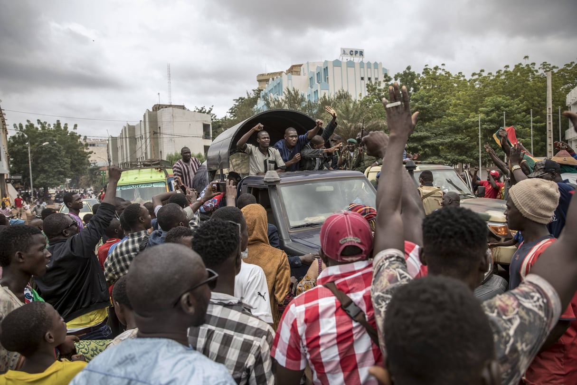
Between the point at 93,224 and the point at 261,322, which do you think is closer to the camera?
the point at 261,322

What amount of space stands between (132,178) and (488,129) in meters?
27.7

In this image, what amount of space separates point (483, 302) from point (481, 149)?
3326cm

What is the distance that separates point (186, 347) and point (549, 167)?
4.98 meters

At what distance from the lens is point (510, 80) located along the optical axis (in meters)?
37.7

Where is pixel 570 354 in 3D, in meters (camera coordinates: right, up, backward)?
(1.51, -0.86, -2.22)

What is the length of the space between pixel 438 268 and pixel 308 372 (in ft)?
3.40

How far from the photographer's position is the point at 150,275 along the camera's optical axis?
152 cm

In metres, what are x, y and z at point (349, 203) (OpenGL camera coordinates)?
(0.84, -0.15, -5.69)

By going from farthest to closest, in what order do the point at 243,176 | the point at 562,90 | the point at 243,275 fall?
the point at 562,90 → the point at 243,176 → the point at 243,275

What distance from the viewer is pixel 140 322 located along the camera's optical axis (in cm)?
152

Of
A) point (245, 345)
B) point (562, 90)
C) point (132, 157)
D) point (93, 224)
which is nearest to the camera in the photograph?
point (245, 345)

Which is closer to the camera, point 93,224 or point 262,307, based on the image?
point 262,307

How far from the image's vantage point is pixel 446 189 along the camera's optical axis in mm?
8555

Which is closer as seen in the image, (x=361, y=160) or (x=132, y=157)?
(x=361, y=160)

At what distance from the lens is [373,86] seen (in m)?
31.6

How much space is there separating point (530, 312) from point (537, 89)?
42.6 metres

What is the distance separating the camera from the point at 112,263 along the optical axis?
3.93 m

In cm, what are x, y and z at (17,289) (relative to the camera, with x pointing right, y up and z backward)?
(-188, -67, -288)

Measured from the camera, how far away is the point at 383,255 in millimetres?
1724

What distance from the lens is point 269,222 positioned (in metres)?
5.99

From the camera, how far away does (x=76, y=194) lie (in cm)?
693

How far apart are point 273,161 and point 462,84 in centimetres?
3888
